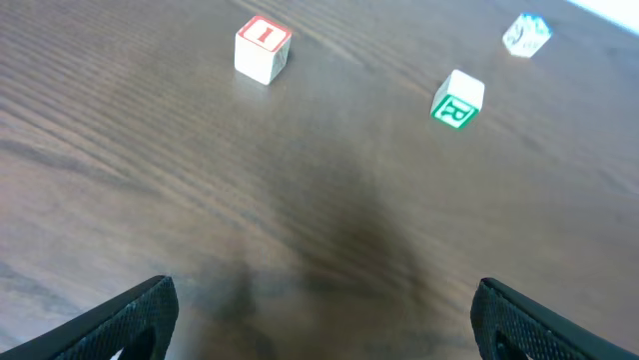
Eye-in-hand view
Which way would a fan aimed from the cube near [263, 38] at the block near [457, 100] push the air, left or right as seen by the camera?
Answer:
right
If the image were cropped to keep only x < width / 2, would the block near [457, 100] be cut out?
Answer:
yes
